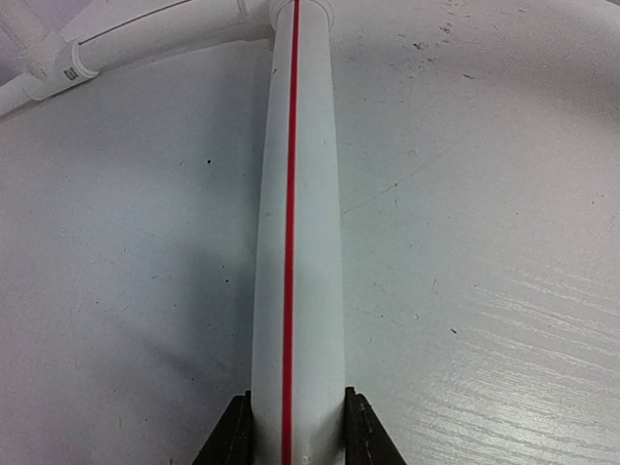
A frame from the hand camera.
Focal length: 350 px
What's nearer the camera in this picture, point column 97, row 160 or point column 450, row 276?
point column 450, row 276
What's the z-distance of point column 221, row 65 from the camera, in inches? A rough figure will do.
7 inches
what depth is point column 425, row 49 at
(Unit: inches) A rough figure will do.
6 inches
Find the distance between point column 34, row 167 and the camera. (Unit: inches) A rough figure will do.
7 inches
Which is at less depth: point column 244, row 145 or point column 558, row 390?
point column 558, row 390
